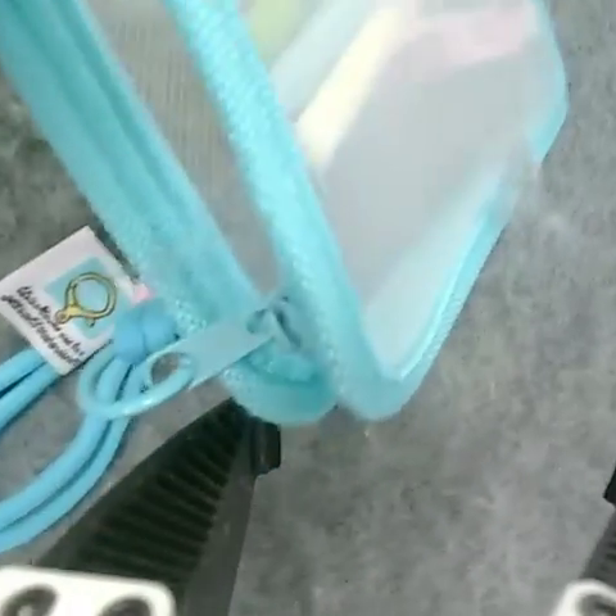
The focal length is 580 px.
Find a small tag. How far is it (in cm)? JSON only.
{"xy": [57, 299], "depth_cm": 15.4}
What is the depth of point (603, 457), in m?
0.260
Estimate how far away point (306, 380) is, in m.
0.113
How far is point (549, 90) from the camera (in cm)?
23.6
